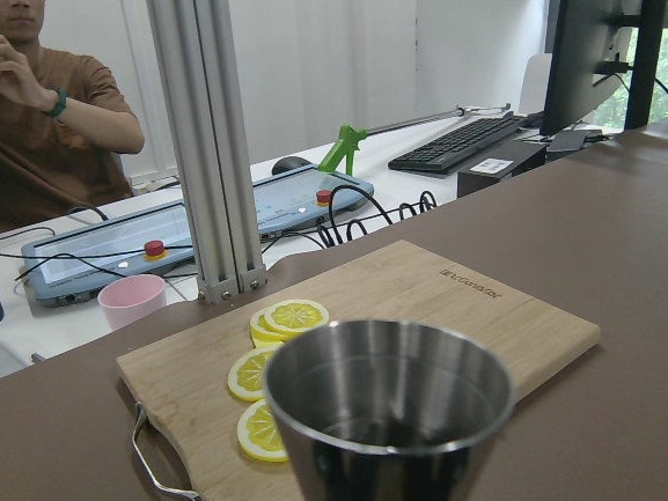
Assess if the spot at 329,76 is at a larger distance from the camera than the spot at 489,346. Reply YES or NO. YES
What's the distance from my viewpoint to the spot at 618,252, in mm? about 592 mm
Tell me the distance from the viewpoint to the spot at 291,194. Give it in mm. about 1027 mm
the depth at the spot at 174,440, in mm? about 362 mm
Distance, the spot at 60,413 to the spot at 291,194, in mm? about 666 mm
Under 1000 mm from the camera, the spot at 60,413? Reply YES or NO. YES
